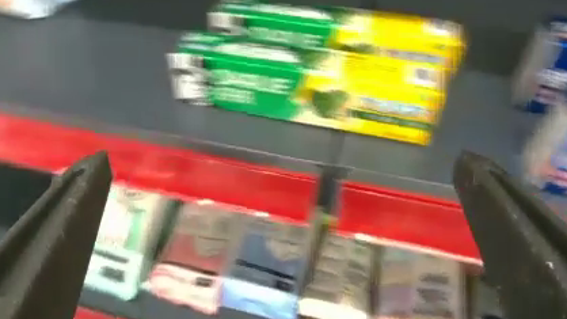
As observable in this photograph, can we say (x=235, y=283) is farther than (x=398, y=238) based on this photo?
Yes

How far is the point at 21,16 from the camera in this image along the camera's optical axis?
0.426 meters

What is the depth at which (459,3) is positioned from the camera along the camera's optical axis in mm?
466

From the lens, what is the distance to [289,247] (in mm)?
676

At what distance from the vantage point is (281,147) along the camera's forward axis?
31.7 centimetres

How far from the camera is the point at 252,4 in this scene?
1.191 ft

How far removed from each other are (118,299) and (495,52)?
0.579 metres

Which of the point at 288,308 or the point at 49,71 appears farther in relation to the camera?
the point at 288,308

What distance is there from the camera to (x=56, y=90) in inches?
13.88

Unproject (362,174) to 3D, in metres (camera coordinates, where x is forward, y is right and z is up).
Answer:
(0.302, 0.050, -0.010)

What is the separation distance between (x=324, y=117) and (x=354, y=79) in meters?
0.035

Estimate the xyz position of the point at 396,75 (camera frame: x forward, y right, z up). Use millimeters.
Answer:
(302, 71, 54)

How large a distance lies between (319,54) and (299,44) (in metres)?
0.035

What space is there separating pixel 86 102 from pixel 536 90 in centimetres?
33.5

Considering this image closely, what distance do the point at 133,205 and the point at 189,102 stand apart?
0.367 metres

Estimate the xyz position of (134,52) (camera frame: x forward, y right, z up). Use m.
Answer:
(0.390, -0.131, 0.094)

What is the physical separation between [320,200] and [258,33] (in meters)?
0.142

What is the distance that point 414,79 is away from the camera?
0.986 ft

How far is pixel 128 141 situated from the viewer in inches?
12.65

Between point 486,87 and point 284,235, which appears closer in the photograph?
point 486,87

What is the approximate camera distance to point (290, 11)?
13.98 inches
